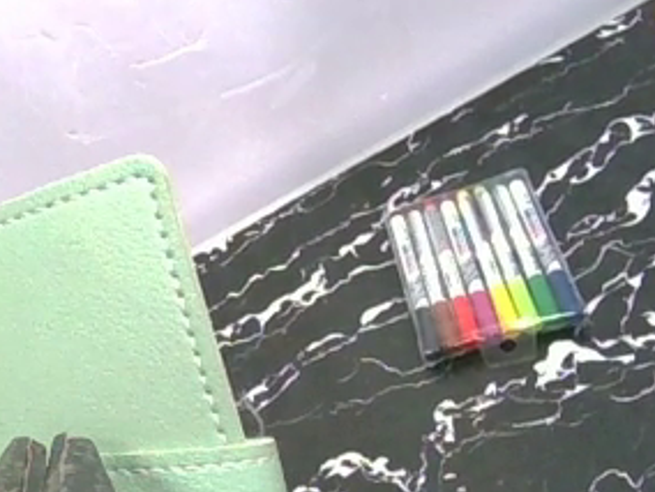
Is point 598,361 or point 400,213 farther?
point 400,213

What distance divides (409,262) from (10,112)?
0.31 metres

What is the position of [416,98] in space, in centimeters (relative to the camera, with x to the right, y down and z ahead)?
(6.8, -12.0, 87.8)

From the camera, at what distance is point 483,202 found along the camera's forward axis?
76.6cm

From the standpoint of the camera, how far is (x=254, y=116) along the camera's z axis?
0.84m

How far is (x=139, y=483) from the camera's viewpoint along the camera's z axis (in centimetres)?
14.4

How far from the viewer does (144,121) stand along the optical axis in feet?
2.59

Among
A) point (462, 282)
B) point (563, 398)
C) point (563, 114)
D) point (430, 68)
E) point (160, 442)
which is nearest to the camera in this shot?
point (160, 442)

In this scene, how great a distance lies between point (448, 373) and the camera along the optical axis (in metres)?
0.68

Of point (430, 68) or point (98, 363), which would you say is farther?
point (430, 68)

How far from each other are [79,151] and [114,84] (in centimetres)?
6.0

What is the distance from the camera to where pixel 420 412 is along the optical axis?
0.66 m

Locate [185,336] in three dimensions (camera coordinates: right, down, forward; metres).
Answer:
(-0.021, 0.013, 0.144)

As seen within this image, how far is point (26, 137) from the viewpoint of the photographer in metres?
0.75

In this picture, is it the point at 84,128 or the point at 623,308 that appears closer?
the point at 623,308

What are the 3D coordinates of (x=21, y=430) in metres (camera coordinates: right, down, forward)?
(-0.048, 0.029, 0.153)

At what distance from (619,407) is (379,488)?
0.15m

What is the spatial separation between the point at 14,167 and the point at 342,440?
0.33 metres

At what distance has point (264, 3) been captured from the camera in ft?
2.58

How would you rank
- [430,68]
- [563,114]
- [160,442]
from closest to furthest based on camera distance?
[160,442] < [563,114] < [430,68]

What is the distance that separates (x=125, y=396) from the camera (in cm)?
14.7

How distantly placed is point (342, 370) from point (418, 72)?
0.974ft

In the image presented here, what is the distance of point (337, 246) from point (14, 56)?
0.28 meters
